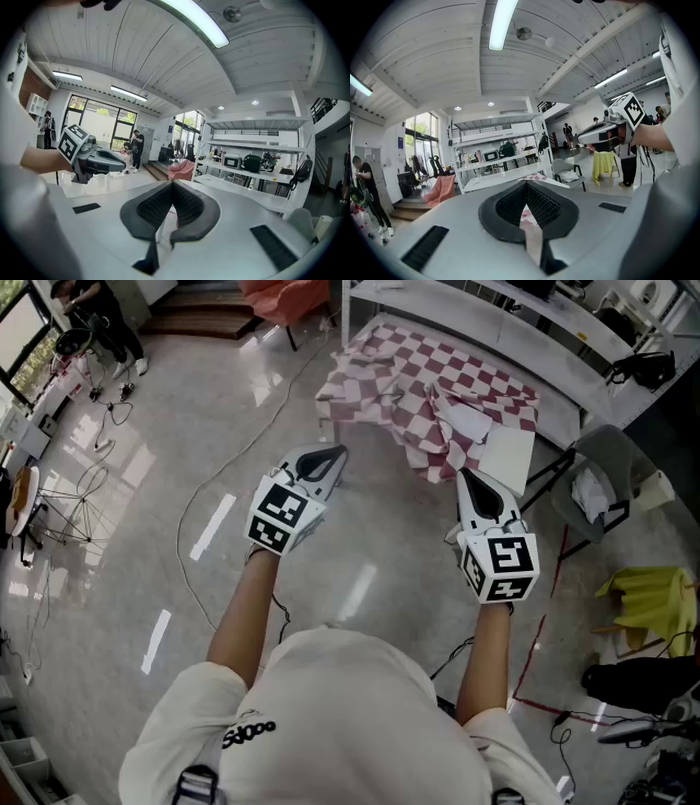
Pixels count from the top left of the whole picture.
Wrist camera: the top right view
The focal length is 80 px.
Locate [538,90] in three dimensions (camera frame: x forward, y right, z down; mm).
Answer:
(2554, 438, -1684)

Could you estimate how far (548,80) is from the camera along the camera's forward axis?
6.941ft

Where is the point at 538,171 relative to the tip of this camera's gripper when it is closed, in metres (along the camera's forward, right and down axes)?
(1.580, 0.267, 0.629)

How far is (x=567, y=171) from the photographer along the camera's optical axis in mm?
1364

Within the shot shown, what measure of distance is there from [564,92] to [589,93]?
3.786ft

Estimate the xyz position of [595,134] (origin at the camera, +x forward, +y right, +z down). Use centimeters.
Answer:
(16.7, 17.1, -1.2)

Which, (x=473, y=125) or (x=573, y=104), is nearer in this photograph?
(x=473, y=125)

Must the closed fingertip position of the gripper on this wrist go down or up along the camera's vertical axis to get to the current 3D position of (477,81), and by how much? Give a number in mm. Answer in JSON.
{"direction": "up", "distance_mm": 1284}

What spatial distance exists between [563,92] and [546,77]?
1276mm

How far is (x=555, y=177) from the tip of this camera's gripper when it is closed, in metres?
1.336

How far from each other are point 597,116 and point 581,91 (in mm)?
1632

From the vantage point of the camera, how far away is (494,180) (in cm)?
147.9

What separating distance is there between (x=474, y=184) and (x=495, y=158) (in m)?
0.671

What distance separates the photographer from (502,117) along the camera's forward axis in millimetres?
1613

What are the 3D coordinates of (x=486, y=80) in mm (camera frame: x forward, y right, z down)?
(1630, -928, -1426)

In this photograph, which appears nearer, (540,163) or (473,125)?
(473,125)

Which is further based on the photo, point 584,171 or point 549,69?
point 584,171

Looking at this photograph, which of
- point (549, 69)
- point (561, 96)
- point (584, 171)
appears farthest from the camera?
point (561, 96)

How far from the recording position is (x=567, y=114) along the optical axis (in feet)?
15.969

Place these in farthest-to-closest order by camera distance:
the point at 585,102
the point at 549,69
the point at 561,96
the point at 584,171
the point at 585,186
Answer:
1. the point at 585,102
2. the point at 561,96
3. the point at 584,171
4. the point at 549,69
5. the point at 585,186

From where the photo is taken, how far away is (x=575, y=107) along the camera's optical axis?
4325mm

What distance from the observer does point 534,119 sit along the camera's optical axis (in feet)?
7.807

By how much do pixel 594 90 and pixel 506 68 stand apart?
3.456 metres

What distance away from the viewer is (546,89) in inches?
90.31

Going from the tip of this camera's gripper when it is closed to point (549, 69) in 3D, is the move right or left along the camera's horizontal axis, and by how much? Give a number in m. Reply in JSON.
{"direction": "right", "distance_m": 0.613}

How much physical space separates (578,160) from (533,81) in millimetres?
3319

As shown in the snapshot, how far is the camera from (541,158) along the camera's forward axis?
2331 mm
